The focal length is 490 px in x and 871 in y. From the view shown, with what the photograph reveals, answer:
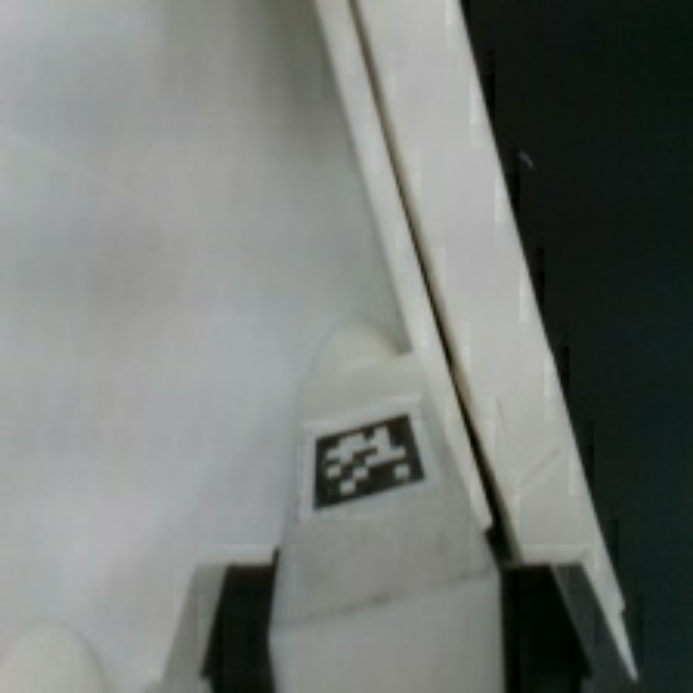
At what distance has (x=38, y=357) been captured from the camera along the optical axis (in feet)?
0.48

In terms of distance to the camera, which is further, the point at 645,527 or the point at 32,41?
the point at 645,527

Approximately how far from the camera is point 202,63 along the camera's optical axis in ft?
0.45

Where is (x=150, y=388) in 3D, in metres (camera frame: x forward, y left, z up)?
(0.151, 0.062, -0.008)

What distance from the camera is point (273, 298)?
14.9cm

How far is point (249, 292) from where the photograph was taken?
0.485ft

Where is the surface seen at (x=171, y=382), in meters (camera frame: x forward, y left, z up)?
(0.151, 0.055, -0.007)

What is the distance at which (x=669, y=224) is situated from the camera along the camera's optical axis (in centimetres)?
15.4

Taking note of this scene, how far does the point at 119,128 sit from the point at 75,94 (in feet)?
0.04

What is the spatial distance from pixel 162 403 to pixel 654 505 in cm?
16.5

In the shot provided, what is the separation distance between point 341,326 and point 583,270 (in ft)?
0.25

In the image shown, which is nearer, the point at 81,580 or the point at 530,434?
the point at 530,434

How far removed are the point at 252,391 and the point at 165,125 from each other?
5.0 cm

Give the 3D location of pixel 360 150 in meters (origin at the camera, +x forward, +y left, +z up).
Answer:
(0.118, -0.002, 0.026)

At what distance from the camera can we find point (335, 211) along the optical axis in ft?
0.48

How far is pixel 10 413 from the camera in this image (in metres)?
0.15

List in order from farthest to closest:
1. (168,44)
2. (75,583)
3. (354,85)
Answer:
1. (75,583)
2. (168,44)
3. (354,85)

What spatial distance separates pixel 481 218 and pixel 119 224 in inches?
4.02

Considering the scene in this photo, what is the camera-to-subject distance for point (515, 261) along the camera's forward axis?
12.3 cm

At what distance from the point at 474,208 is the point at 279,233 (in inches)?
2.27

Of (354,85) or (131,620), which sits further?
(131,620)

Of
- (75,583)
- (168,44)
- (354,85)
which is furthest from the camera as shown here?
(75,583)

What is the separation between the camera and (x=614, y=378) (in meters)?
0.16
